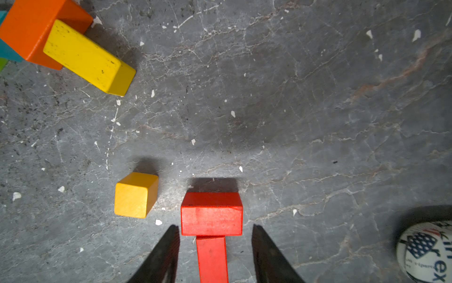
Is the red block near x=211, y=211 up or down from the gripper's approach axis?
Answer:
down
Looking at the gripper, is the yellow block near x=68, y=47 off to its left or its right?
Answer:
left
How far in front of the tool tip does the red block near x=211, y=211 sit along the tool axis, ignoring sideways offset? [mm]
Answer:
~45 mm
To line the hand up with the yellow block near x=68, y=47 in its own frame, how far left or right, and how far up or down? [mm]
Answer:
left 124 mm, up 94 mm
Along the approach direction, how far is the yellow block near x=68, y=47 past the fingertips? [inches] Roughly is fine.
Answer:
~3 in
